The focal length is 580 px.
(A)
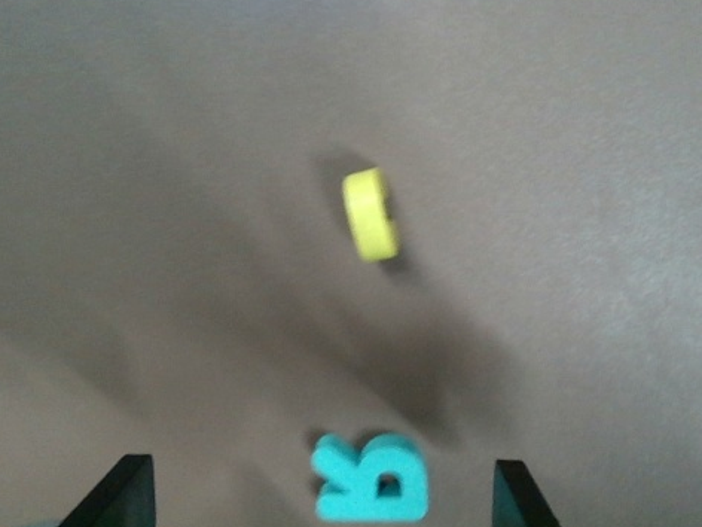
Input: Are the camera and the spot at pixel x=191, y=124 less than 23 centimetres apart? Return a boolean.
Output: true
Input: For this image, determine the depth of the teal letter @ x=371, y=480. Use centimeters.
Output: 17.3
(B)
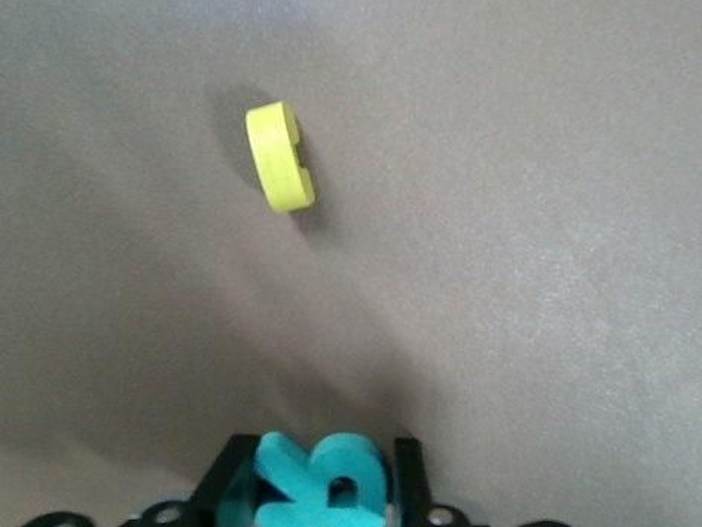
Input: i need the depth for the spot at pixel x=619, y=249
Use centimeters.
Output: 14.3
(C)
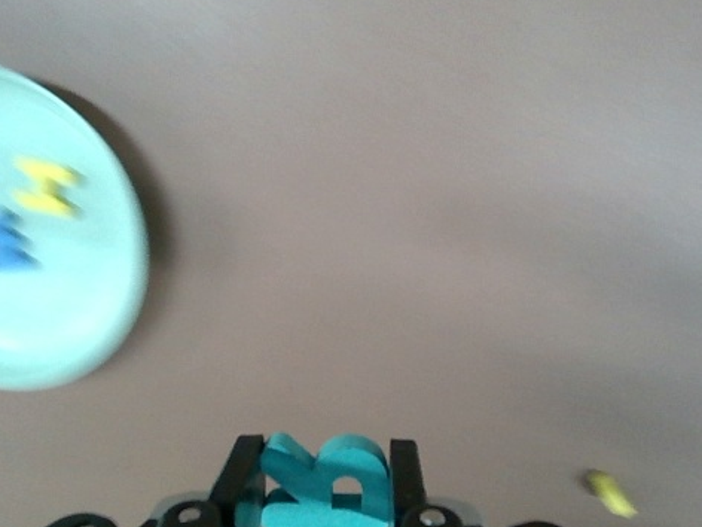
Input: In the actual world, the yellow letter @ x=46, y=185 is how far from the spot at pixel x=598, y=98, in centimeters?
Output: 33.1
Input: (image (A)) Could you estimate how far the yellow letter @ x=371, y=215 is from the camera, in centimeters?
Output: 14.2
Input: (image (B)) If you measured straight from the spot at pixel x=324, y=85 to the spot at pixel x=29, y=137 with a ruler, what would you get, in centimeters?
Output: 7.3
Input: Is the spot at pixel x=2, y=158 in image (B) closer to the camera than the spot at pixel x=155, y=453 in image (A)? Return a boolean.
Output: true
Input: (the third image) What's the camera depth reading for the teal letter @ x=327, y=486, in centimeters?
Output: 14.7
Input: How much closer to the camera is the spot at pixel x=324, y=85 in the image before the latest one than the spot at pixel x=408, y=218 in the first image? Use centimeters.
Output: 2.5
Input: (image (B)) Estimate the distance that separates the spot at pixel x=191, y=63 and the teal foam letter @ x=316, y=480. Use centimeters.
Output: 10.5
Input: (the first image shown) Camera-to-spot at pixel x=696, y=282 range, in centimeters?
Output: 15.7
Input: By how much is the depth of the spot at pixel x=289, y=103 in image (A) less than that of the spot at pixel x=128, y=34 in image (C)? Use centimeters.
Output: 17.7
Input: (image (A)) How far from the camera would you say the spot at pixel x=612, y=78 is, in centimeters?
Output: 14.9
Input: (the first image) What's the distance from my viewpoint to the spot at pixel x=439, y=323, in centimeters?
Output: 16.8
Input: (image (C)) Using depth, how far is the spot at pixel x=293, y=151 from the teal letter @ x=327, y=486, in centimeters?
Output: 23.8
